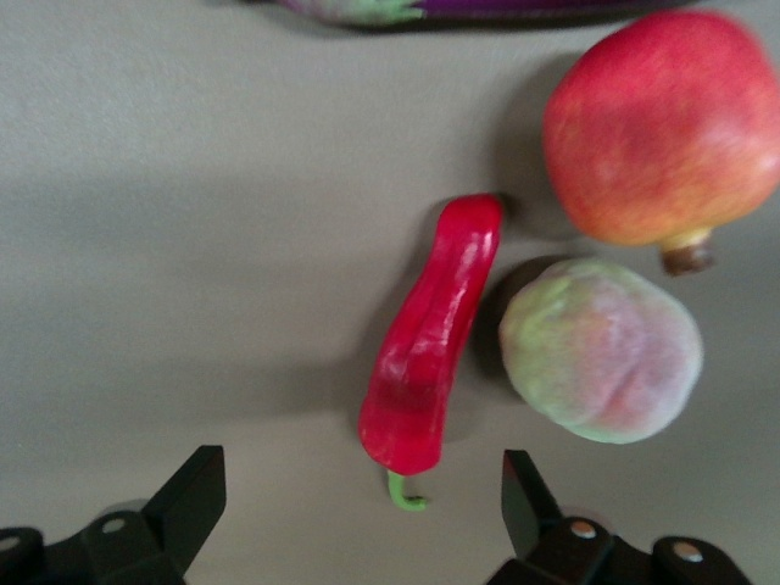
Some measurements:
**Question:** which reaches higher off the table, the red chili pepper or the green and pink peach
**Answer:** the green and pink peach

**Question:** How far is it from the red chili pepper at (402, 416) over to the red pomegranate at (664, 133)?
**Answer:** roughly 14.1 centimeters

